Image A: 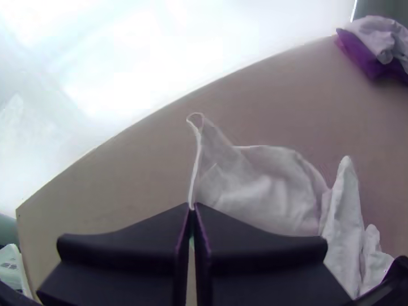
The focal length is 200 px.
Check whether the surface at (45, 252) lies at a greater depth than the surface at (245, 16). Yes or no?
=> no
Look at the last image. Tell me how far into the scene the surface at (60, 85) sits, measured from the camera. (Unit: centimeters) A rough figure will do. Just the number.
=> 38
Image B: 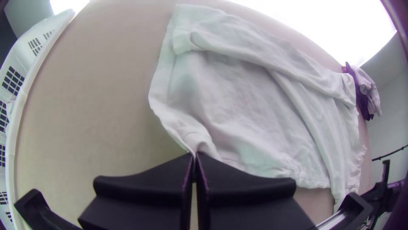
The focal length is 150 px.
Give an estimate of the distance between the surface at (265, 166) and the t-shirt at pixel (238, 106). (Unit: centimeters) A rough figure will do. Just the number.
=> 8
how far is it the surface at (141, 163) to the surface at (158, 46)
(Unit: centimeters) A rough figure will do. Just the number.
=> 16
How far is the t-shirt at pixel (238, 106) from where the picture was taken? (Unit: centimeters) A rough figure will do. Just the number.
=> 17
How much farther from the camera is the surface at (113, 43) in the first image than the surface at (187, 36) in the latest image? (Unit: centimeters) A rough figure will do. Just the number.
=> 21
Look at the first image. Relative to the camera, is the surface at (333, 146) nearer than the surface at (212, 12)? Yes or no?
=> yes
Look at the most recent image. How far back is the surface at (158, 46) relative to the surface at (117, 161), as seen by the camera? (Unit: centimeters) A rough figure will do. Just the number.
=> 6
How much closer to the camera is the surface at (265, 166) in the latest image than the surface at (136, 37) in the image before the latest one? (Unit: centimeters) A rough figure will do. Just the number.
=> 26
